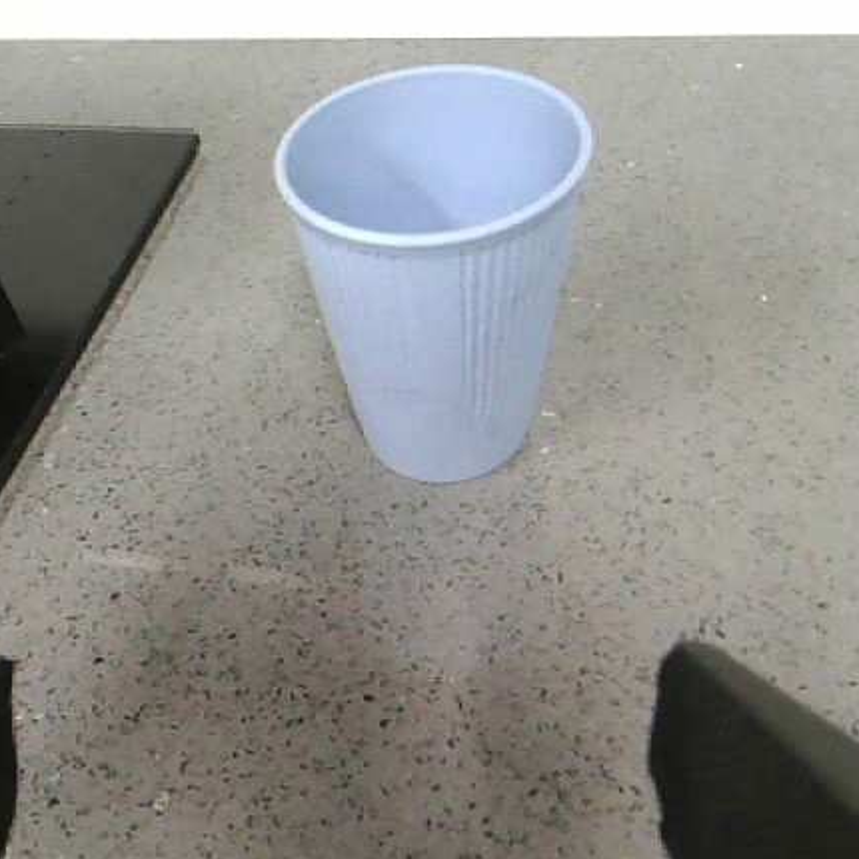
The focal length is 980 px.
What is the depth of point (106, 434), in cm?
35.4
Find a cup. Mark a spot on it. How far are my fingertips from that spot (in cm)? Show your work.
Where the fingertips would meet: pixel (344, 724), depth ≈ 11.7 cm
Cup: pixel (432, 178), depth ≈ 29.9 cm
Ahead = object depth - fingertip depth = 29.9 - 11.7 = 18.2 cm
Right of the fingertips ≈ 2.8 cm
Down from the fingertips ≈ -11.7 cm
Distance = √(ahead² + right² + down²) = √(18.2² + 2.8² + (-11.7)²) = 21.8 cm
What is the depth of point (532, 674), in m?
0.271
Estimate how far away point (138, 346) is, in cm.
38.5
